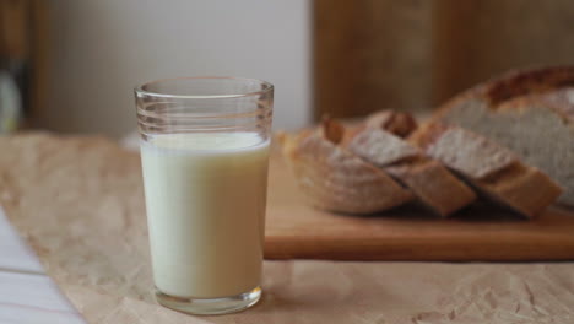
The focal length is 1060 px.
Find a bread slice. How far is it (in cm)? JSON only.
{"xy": [489, 168], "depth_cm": 68.7}
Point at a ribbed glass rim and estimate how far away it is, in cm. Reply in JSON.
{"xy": [161, 95], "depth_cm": 54.8}
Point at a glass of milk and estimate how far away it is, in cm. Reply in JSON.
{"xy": [206, 188], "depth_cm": 55.2}
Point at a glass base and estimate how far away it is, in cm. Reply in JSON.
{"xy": [210, 303], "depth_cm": 56.6}
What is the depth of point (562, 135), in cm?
76.0
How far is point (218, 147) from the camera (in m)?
0.551
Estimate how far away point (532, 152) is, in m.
0.785
